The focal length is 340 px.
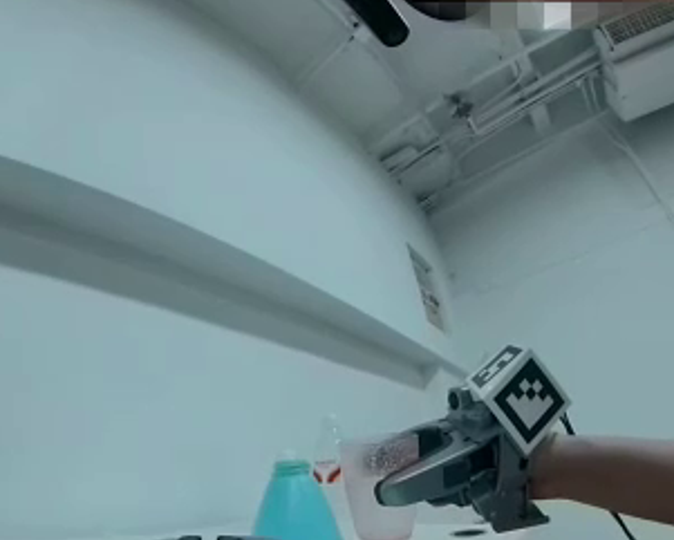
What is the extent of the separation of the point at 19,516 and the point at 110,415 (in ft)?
0.941

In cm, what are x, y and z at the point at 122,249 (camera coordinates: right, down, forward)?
(-54.5, -8.2, 78.2)

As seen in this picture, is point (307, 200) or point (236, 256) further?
point (307, 200)

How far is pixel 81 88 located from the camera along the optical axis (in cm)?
75.3

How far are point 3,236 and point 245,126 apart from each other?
997mm

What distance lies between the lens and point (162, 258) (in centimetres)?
87.0

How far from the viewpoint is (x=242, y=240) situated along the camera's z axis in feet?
3.165

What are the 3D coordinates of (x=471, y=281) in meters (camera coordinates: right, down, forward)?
(1.140, 0.061, 3.042)

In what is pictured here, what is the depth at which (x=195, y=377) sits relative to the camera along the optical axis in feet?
2.588

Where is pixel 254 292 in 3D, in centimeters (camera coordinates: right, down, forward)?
(-26.8, 6.8, 111.4)

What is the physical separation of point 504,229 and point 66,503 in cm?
337.0

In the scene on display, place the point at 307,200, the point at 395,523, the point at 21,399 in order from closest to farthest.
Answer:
the point at 395,523, the point at 21,399, the point at 307,200

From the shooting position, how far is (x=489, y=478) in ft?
0.878

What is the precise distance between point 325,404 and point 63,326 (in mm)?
930

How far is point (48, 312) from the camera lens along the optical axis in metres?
0.546

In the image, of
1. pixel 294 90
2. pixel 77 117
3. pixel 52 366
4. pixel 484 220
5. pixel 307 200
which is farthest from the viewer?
pixel 484 220

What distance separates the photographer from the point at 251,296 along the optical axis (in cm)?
111.3

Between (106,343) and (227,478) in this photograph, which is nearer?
(106,343)

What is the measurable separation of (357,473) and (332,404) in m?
1.014

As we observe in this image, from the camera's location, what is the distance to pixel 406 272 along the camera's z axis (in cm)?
215.2

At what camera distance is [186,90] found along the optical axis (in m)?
1.149

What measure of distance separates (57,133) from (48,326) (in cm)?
46.0
